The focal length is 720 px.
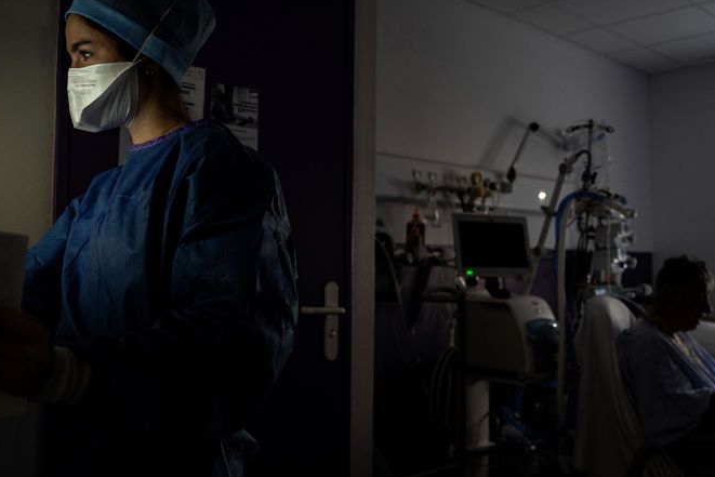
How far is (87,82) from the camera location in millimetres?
1145

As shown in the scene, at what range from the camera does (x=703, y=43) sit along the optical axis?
4.47 metres

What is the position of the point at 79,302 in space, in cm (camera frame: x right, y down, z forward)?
(-42, 10, 110)

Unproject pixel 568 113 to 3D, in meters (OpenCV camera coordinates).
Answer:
(1.32, -0.78, 4.44)

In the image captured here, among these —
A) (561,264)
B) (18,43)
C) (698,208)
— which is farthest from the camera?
(698,208)

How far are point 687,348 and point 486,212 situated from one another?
1.43m

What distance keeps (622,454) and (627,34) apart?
293 cm

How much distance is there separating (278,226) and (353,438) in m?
1.39

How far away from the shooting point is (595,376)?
234 cm

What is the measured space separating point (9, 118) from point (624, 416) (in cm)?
193

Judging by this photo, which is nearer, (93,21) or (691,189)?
(93,21)

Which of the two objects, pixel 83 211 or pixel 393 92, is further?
pixel 393 92

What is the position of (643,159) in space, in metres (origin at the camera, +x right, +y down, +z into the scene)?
(2.06, -0.57, 5.13)

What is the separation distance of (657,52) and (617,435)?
325 centimetres

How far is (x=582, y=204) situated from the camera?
3101mm

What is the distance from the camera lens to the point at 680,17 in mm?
4002

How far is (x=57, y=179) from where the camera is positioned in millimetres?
1678

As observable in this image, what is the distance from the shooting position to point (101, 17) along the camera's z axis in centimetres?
112

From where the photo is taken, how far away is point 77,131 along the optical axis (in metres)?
1.70

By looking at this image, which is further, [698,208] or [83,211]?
[698,208]

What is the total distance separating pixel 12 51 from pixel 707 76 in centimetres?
465

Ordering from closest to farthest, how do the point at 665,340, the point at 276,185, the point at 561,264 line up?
the point at 276,185 < the point at 665,340 < the point at 561,264

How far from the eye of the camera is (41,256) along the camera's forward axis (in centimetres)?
121
